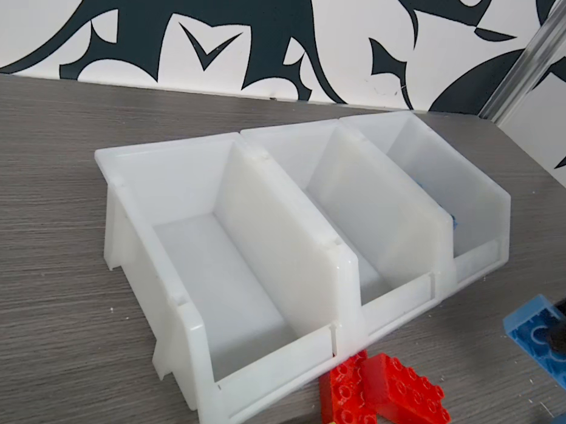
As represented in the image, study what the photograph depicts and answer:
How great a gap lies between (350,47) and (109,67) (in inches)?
13.68

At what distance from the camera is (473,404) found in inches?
13.40

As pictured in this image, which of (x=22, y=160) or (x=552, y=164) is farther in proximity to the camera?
(x=552, y=164)

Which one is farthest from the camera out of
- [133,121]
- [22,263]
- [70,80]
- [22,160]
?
[70,80]

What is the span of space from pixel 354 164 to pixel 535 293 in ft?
0.85

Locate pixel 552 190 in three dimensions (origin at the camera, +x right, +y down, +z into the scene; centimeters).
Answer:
(42.3, -2.8, 70.8)

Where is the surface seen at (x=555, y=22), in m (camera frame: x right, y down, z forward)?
(0.450, -0.294, 0.763)

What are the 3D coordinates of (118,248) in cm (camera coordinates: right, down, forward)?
(-12.2, 2.5, 28.8)

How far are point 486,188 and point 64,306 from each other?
40.5cm

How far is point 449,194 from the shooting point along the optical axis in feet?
1.54

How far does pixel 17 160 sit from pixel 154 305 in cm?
20.1

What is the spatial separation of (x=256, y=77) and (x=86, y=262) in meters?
0.39

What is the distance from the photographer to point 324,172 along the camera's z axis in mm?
428

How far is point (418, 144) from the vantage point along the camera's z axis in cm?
48.6

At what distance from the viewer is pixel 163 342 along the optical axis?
0.25m

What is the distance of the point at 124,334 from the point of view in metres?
0.27

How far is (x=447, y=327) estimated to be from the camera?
391mm

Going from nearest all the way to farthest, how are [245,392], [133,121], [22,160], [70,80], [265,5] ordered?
1. [245,392]
2. [22,160]
3. [133,121]
4. [70,80]
5. [265,5]

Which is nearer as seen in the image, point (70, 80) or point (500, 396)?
point (500, 396)

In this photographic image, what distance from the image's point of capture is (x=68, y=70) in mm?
483

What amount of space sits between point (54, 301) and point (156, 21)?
1.176 ft

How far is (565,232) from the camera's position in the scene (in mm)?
616

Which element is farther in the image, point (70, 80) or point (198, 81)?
point (198, 81)
